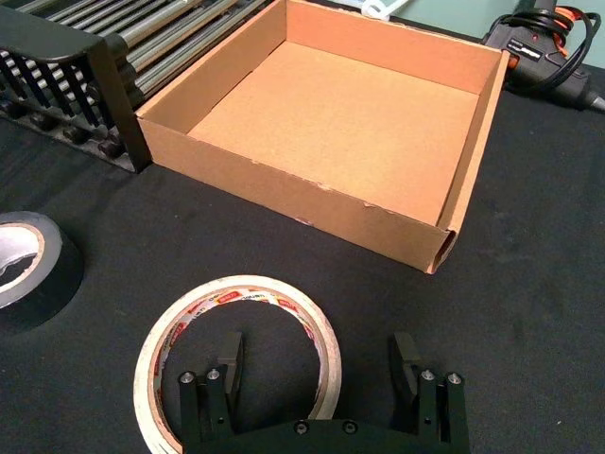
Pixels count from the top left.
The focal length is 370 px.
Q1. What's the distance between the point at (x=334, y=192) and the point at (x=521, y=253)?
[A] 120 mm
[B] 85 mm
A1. A

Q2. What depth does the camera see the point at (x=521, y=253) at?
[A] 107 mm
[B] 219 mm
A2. B

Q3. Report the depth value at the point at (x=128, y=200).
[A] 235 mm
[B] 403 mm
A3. A

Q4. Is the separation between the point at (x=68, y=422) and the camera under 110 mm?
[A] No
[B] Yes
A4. A

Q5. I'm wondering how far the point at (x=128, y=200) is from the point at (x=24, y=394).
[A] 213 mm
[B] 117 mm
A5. B

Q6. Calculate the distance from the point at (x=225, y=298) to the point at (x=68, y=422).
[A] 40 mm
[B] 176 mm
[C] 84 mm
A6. C

